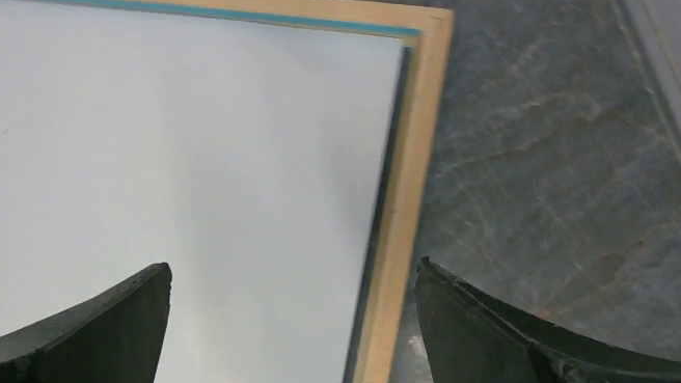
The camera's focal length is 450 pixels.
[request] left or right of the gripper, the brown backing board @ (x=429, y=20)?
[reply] right
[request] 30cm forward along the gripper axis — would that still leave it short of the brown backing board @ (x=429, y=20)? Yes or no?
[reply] No.
